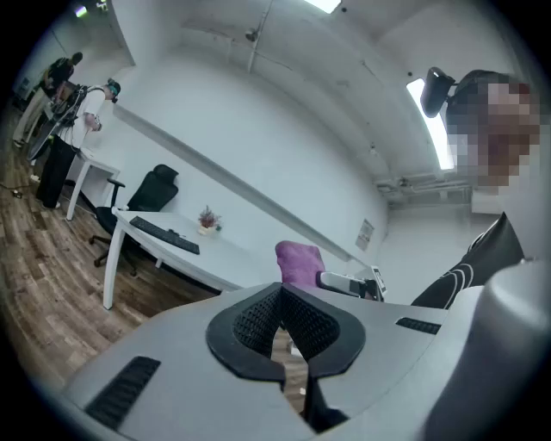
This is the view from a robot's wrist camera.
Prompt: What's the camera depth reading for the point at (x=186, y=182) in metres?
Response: I'd estimate 1.4 metres.

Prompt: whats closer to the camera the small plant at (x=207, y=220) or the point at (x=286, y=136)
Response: The small plant at (x=207, y=220) is nearer.

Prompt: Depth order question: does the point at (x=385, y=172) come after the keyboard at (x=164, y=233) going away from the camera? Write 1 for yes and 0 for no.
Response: 1

